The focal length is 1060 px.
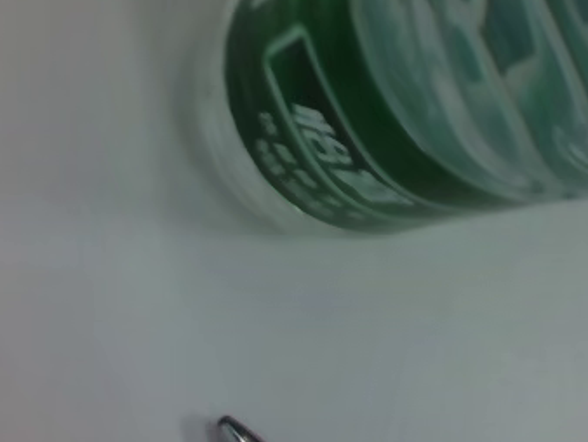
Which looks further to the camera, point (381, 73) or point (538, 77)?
point (381, 73)

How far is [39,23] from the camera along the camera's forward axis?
20.9cm

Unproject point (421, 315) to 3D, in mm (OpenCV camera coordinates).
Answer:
(28, 21, 235)

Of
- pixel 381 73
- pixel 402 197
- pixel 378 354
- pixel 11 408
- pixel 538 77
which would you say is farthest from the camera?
pixel 378 354

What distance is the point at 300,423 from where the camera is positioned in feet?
0.725

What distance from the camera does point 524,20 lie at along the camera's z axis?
11.7 centimetres

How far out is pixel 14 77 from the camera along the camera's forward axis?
206 millimetres

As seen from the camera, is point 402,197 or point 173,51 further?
point 173,51

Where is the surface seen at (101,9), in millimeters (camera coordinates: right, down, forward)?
(-39, -43, 214)

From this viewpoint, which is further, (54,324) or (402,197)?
(54,324)

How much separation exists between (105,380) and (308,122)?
0.249ft

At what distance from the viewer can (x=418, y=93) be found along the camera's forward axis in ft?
0.448

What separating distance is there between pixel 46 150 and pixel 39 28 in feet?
0.080

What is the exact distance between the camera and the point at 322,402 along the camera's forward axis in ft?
0.733

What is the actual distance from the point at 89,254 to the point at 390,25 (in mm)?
95

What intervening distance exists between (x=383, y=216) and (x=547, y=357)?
0.288 feet

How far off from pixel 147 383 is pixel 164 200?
3.7 cm

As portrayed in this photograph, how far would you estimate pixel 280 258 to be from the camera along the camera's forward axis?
0.223 m

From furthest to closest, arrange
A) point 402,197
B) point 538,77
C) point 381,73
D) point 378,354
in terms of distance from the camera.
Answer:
point 378,354
point 402,197
point 381,73
point 538,77

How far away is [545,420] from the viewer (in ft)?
0.801

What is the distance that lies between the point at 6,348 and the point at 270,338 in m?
0.053

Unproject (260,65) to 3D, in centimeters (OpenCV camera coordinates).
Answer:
(-0.5, -2.5, 17.0)

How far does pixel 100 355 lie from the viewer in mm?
207
